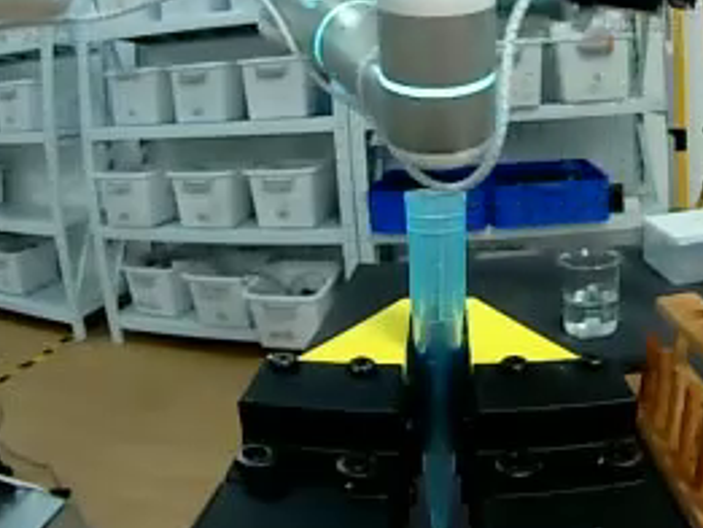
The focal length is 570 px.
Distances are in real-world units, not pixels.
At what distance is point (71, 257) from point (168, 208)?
78.3 cm

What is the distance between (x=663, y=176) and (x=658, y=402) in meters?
2.23

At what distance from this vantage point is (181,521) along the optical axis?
137.7cm

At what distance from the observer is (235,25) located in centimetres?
207.1

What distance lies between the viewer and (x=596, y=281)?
537 mm

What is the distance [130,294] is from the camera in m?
2.73

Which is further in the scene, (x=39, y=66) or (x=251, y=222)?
(x=39, y=66)

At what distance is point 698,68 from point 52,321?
11.107 feet

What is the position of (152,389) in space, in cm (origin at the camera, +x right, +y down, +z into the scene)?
(-76.3, 51.6, 207.3)

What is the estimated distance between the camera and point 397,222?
79.25 inches

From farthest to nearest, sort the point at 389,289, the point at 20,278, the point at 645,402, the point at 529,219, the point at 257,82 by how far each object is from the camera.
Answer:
1. the point at 20,278
2. the point at 257,82
3. the point at 529,219
4. the point at 389,289
5. the point at 645,402

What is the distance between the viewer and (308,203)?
2.14m

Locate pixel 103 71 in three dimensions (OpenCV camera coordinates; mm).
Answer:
(-1262, -862, 2529)

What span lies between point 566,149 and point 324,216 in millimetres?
1100

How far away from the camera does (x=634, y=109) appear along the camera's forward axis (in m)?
1.73

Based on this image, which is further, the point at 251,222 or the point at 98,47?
the point at 98,47

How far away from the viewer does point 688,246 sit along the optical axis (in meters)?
0.62
